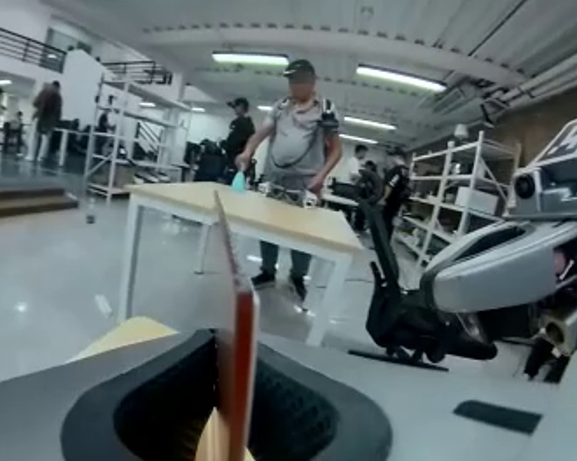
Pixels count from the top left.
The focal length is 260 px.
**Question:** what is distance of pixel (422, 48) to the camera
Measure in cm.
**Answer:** approximately 285.2 cm

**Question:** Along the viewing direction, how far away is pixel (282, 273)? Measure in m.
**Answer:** approximately 2.617 m

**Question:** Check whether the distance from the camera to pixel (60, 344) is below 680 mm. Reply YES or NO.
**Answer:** NO

